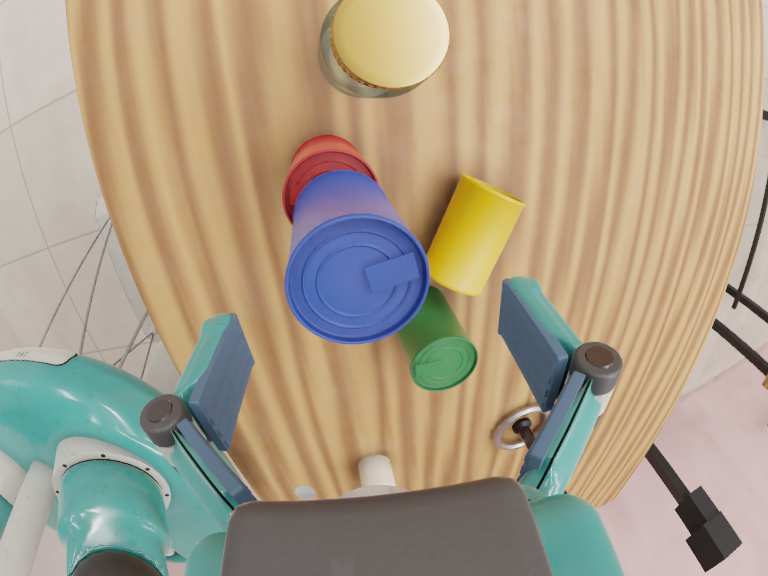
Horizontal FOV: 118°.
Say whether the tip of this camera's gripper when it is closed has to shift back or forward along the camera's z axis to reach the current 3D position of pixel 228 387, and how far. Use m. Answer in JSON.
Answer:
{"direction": "back", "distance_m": 0.023}

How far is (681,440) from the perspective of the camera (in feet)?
6.95

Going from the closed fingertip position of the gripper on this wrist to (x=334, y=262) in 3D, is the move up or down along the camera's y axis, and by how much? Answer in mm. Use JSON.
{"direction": "up", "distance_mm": 24}

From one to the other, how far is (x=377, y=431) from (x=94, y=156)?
1.656 ft

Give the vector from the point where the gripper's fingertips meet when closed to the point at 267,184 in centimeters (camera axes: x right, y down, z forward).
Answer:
(-10.5, -10.9, 19.3)

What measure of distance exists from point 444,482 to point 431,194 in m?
0.55

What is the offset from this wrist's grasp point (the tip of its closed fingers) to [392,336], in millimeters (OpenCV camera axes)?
(14, 45, 305)

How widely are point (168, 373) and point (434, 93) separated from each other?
81.5 centimetres

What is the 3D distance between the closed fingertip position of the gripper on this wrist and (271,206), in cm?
24.6

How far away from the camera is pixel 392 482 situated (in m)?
0.51

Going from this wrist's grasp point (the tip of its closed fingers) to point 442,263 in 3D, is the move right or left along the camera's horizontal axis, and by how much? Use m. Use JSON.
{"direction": "right", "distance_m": 0.059}

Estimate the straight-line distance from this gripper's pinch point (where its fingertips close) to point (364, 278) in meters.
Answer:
0.04

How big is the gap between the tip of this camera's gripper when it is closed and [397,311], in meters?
0.05

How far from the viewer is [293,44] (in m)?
0.27

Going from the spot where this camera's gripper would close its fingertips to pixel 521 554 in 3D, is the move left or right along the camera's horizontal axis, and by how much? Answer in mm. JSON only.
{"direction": "right", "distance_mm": 17}

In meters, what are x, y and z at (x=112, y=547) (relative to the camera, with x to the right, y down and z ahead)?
(-0.269, 0.257, 0.236)

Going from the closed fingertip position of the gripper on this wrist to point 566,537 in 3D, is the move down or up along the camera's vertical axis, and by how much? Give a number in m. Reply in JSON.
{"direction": "down", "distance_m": 0.024}

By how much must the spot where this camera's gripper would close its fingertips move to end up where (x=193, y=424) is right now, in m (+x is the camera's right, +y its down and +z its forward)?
(-0.047, 0.024, -0.049)

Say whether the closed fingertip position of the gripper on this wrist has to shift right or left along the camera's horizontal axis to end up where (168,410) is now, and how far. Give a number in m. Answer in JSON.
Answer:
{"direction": "left", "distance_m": 0.054}

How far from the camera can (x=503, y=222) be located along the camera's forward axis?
1.048 feet
